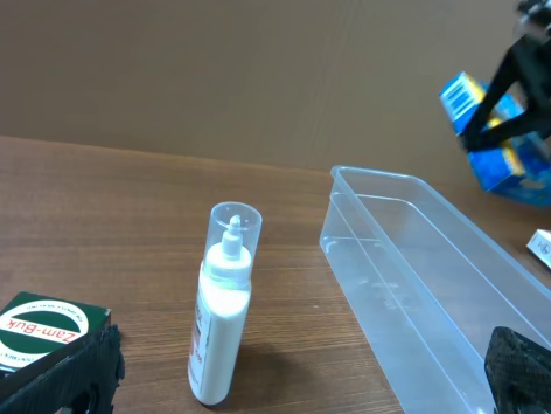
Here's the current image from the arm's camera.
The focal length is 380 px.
**Looking at the gripper, is the container seen at 434,250 off to its left or its right? Reply in plain English.**
The side of the gripper that the container seen at 434,250 is on is the right.

**Please check if the fingers are aligned to the bottle seen at 224,288 within 5 cm. (Y/N)**
N

**Check: the green box seen at 40,322 lies to the left of the end effector? (Y/N)**
Y

